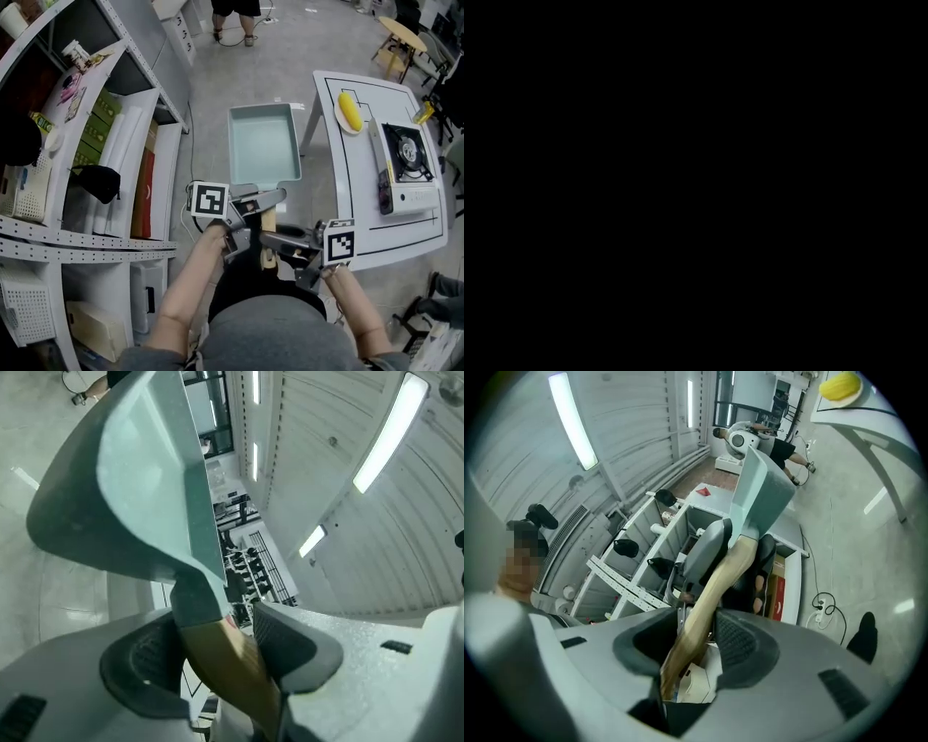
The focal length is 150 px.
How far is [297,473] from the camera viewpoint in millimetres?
2685

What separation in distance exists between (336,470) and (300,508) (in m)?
1.395

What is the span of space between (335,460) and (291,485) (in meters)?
1.451

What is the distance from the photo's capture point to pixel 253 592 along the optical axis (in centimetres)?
378.3

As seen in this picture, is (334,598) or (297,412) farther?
(334,598)

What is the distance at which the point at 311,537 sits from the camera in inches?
100.54

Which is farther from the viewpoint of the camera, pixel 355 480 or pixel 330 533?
pixel 330 533

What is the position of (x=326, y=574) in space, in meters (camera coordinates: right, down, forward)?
(2.056, 0.445, 3.141)

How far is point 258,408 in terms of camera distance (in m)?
2.550

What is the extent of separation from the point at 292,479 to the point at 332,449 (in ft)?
4.442

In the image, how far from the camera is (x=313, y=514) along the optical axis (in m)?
2.783

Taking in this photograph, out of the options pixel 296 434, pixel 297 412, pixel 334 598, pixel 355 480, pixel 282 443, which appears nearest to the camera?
pixel 355 480

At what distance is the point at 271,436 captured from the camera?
2602 mm

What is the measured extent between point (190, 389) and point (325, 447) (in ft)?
12.193

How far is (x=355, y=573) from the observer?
7.491 ft

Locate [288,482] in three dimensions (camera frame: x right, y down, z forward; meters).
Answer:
(1.319, -1.639, 3.127)

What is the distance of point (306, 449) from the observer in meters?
2.109

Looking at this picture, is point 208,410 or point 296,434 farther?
point 208,410

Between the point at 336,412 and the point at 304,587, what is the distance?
4180mm

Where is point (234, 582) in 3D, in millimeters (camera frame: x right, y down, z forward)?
(36, 429, 2599)

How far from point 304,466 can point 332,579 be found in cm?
234.0

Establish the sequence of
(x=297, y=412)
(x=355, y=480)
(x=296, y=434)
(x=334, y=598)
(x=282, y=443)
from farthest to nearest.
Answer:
(x=334, y=598) > (x=282, y=443) > (x=296, y=434) > (x=297, y=412) > (x=355, y=480)

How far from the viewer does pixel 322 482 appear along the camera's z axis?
7.108 ft
